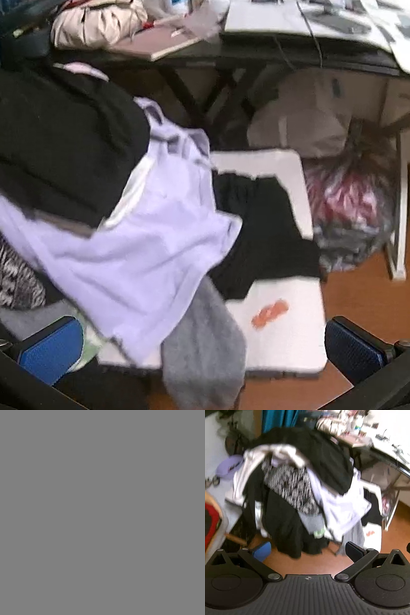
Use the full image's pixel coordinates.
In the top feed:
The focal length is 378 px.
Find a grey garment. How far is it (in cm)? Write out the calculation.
Position in the image: (204, 357)
Endpoints: (161, 346), (245, 343)
Apparent span = sqrt((245 - 161)^2 + (346 - 343)^2) = 84 px
Actual span: about 12.1 cm
Depth = focal length * actual span / apparent span = 378 * 12.1 / 84 = 54.5 cm
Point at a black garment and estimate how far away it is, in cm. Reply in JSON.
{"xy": [30, 140], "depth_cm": 45.8}
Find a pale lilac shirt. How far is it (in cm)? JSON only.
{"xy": [145, 252], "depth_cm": 54.5}
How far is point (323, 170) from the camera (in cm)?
113.7
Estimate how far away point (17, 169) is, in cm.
44.1
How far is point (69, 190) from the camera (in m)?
0.464
